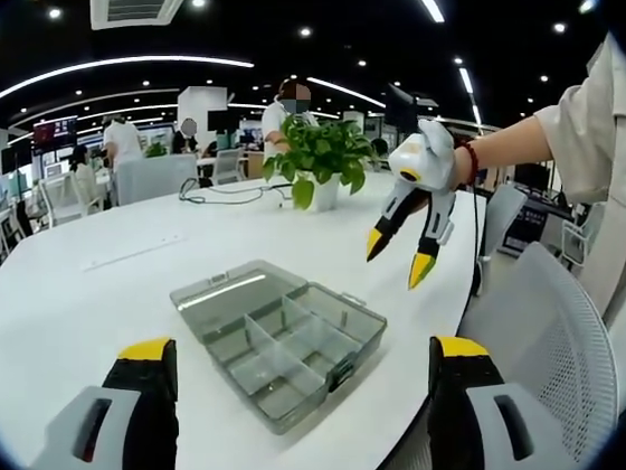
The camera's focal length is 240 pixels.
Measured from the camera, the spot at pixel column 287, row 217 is 691 millimeters away.
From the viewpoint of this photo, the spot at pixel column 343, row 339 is 205 millimeters away.
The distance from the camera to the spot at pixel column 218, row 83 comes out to 4590 millimeters.
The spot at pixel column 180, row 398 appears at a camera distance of 162 millimeters.
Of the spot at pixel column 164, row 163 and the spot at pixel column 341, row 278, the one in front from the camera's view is the spot at pixel column 341, row 278.
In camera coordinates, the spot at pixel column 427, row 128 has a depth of 226 millimeters.
